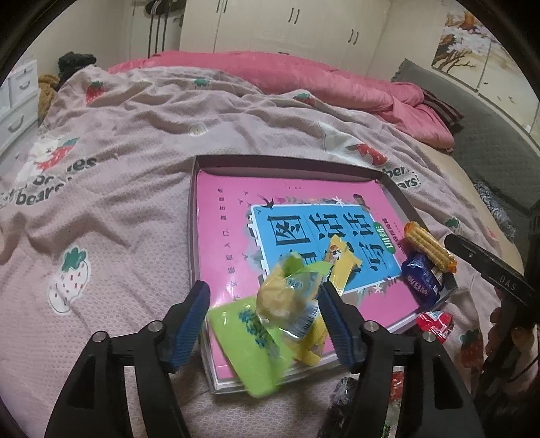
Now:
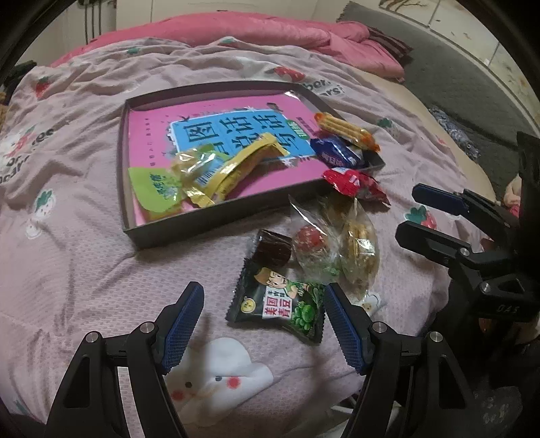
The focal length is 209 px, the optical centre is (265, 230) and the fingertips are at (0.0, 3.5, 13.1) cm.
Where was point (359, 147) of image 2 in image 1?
[441, 270]
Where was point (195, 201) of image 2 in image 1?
[292, 354]
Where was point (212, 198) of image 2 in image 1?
[312, 350]
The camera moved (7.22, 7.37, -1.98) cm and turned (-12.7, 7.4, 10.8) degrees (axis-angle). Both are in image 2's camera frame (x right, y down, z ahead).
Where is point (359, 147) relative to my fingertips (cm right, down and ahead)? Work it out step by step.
In image 1: (441, 270)
Lens distortion: too large to triangulate
Estimated depth ~ 24.0 cm
Right of the camera ~ 12.5 cm
Down from the camera ~ -11.0 cm
Offset = (right, down, depth) - fingertips = (12.5, -11.0, 24.0) - (0.0, 3.5, 13.1) = (12.5, -14.5, 10.9) cm
Between the fingers? no
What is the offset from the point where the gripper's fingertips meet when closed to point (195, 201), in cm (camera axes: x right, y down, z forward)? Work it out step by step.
In image 1: (292, 354)
Lens distortion: too large to triangulate
Estimated depth ~ 17.4 cm
Right of the camera ~ -6.1 cm
Down from the camera ~ -2.6 cm
Offset = (right, down, depth) - fingertips = (-6.1, -2.6, 17.4) - (0.0, 3.5, 13.1) = (-6.1, -6.1, 4.3) cm
Between the fingers? no
